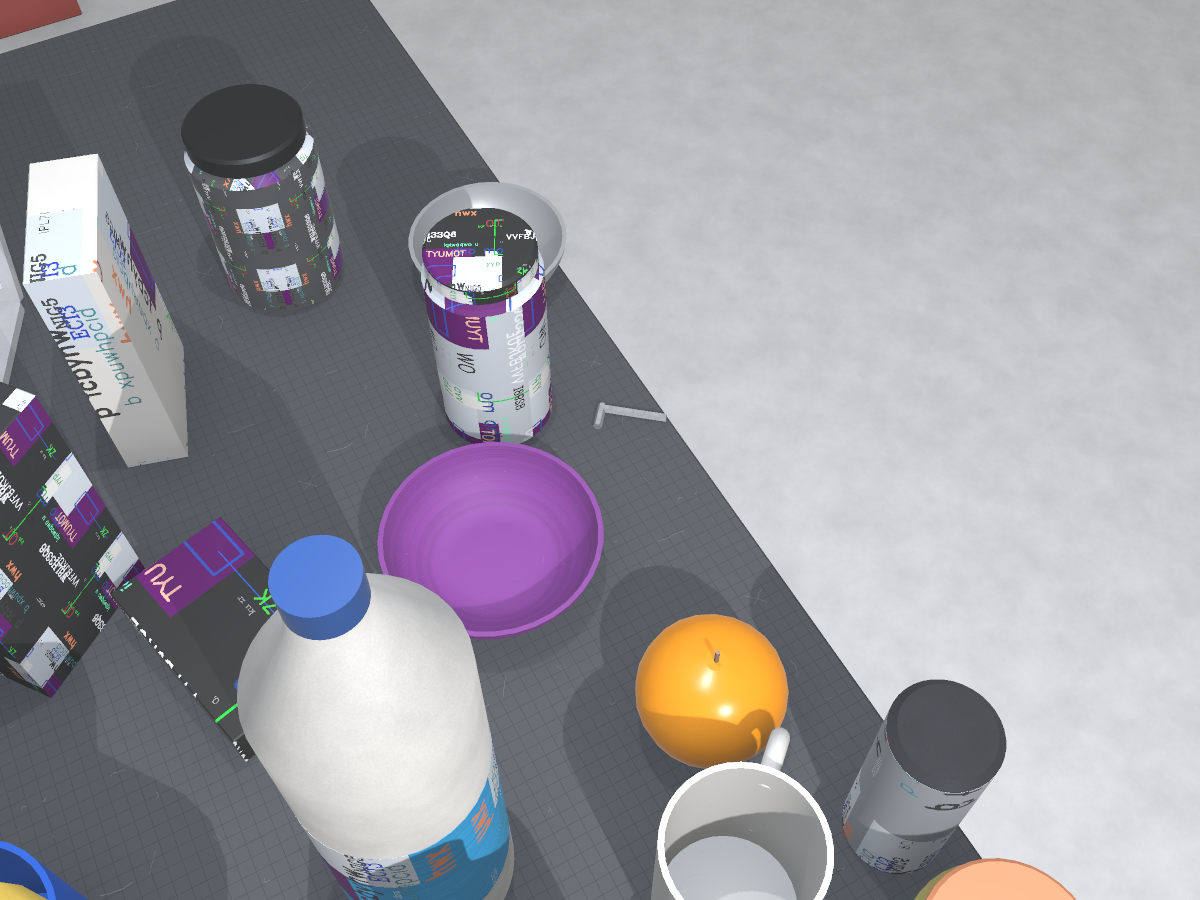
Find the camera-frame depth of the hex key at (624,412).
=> 807 millimeters.
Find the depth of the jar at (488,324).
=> 689 millimeters.
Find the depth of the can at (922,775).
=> 535 millimeters.
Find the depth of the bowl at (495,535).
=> 754 millimeters.
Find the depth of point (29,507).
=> 625 millimeters.
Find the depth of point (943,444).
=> 1700 millimeters.
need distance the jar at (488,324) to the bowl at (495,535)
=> 139 millimeters.
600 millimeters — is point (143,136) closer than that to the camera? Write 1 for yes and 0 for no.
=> 0
